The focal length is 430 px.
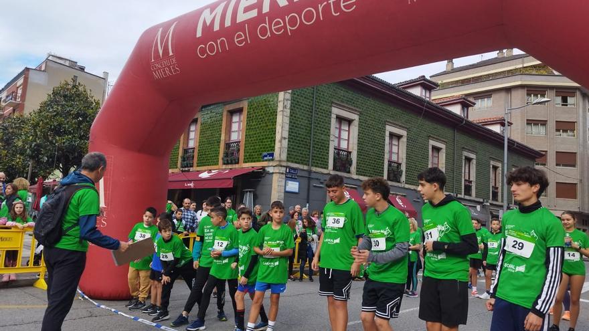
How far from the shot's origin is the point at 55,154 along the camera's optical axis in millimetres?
22453

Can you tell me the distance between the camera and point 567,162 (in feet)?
133

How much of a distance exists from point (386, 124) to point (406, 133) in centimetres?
156

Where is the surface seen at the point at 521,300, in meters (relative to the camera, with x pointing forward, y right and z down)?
(3.12, 1.66, 0.99)

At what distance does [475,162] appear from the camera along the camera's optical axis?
24828 millimetres

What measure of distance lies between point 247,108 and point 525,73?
36406mm

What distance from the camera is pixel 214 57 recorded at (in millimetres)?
5449

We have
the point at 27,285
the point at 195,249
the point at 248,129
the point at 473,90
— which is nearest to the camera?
the point at 195,249

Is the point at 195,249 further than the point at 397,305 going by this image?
Yes

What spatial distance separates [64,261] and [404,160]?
57.9 feet

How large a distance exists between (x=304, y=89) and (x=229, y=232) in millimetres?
10914

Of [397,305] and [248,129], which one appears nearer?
[397,305]

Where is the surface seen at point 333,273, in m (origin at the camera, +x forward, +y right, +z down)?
(4.60, 0.42, 1.17)

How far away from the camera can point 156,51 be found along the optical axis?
20.1 ft

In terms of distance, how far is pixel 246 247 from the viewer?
544cm

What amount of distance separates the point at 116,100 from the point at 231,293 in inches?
137

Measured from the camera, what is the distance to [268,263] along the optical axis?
515 cm

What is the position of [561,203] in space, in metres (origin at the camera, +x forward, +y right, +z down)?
(40.06, 25.03, 3.58)

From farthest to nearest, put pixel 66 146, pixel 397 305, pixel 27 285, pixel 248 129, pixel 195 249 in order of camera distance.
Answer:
pixel 66 146 → pixel 248 129 → pixel 27 285 → pixel 195 249 → pixel 397 305

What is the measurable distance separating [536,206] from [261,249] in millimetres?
3131

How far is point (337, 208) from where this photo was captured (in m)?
4.79

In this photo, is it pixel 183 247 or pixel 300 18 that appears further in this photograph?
pixel 183 247

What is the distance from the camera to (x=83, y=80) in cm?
4750
